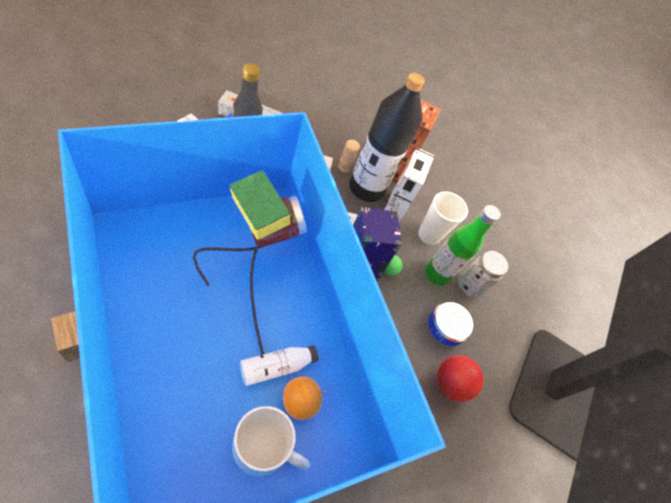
Range to the cylinder at x=348, y=156 (millimetres)?
Answer:
1035 mm
How far does the camera sit from the monitor at x=621, y=394 (millimetres)?
Answer:
721 mm
So which is further, the point at x=223, y=481 or the ball at x=394, y=267?
Answer:
the ball at x=394, y=267
closest to cam between the point at x=590, y=266 and the point at x=274, y=300?
Answer:
the point at x=274, y=300
